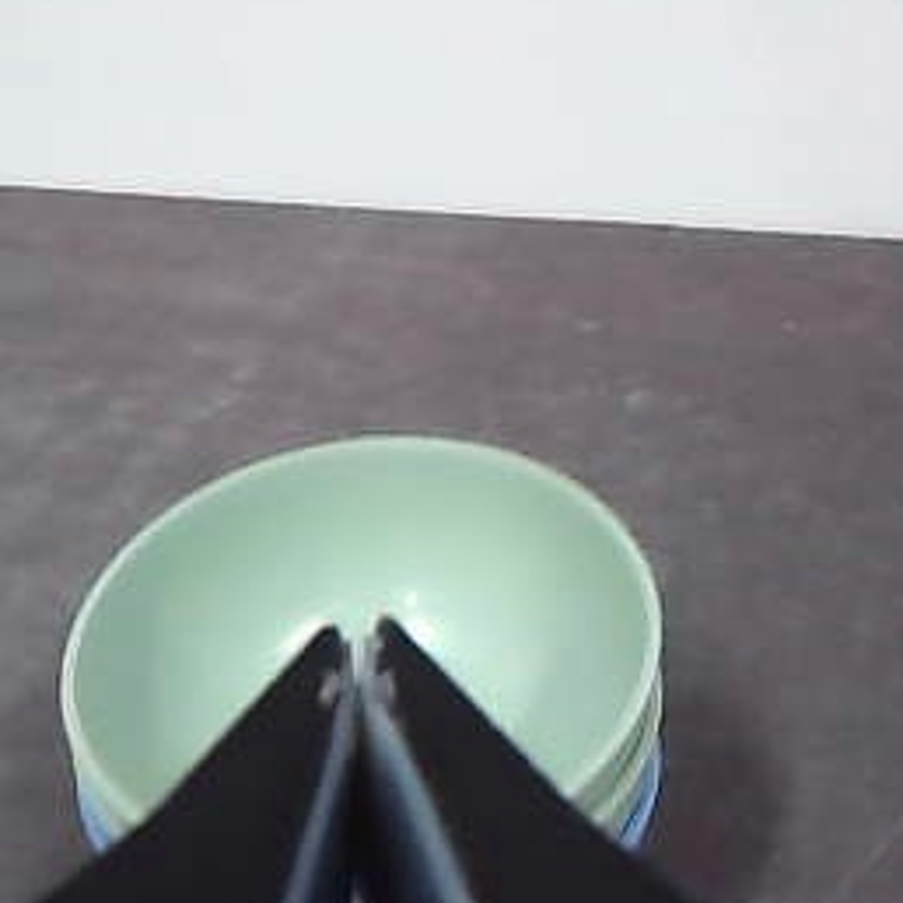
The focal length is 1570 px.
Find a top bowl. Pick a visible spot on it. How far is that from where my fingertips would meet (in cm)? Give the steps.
Where the fingertips would meet: pixel (358, 666), depth ~ 13.4 cm
Top bowl: pixel (477, 544), depth ~ 40.3 cm
Ahead = object depth - fingertip depth = 40.3 - 13.4 = 26.9 cm
Right of the fingertips ~ 3.0 cm
Down from the fingertips ~ 2.1 cm
Distance = sqrt(ahead**2 + right**2 + down**2) = sqrt(26.9**2 + 3.0**2 + 2.1**2) = 27.1 cm
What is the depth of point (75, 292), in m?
0.755
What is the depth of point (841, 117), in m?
0.740
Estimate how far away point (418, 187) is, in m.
0.822
